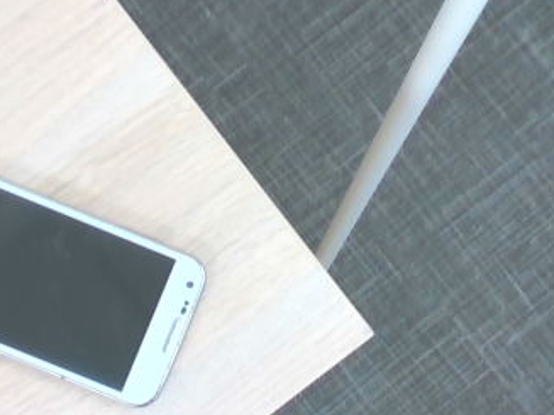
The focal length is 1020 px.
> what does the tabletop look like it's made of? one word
Wood
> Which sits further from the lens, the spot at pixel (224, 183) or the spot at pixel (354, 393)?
The spot at pixel (354, 393).
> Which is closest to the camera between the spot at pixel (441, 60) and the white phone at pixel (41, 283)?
The white phone.
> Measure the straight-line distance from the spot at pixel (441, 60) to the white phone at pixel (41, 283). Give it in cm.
About 26.0 cm.
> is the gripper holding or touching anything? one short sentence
No gripper is visible in the photo, and nothing is seen being held.
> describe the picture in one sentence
A white smartphone with a dark screen lies near the corner of a light wood-grain table, with a pale pole and a dark grey woven-look floor beyond the edge.
